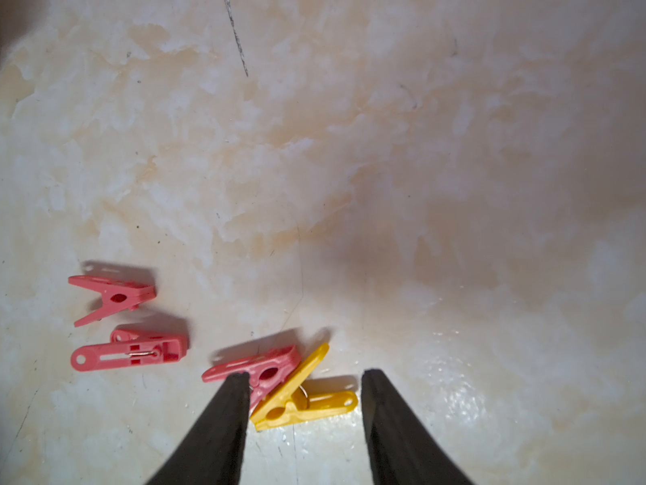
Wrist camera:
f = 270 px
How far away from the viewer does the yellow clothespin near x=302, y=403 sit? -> 5.6 inches.
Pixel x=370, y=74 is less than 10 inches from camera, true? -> Yes.
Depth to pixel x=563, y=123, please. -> 5.1 inches.
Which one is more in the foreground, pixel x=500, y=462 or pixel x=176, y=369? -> Pixel x=500, y=462.
